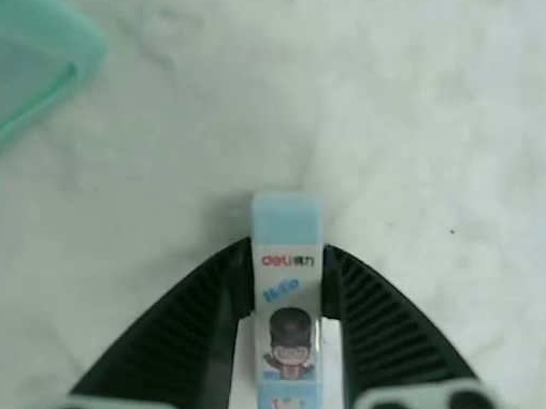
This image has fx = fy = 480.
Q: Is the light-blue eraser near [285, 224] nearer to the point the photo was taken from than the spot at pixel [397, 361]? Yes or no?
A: No
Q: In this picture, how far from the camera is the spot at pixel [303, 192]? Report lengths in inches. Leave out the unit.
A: 4.8
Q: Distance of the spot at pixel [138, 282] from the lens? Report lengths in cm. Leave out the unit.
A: 13.0
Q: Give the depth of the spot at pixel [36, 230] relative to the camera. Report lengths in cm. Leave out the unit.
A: 12.8
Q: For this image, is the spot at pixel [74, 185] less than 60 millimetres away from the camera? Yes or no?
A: No
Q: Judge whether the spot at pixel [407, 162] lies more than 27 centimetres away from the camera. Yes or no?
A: No
